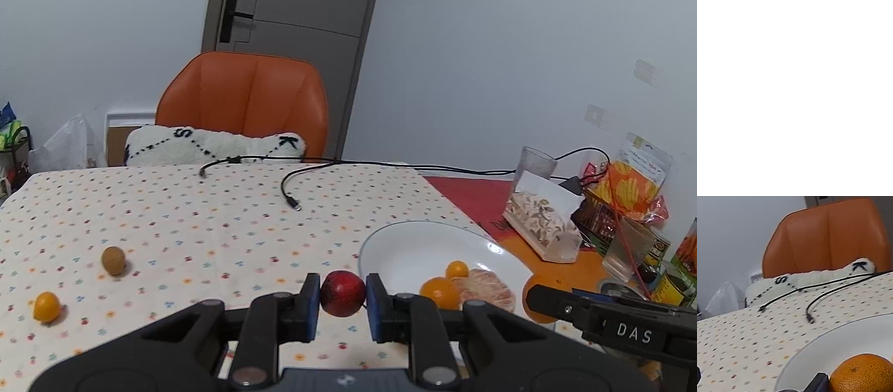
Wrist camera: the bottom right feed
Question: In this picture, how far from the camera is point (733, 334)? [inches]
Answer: 20.6 inches

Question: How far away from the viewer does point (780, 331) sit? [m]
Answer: 0.468 meters

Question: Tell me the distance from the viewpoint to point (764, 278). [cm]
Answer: 99.6 centimeters

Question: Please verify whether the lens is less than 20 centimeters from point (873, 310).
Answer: no

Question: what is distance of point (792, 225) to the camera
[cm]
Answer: 100.9 centimeters

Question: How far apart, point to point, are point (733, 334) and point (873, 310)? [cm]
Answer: 26.6 centimeters

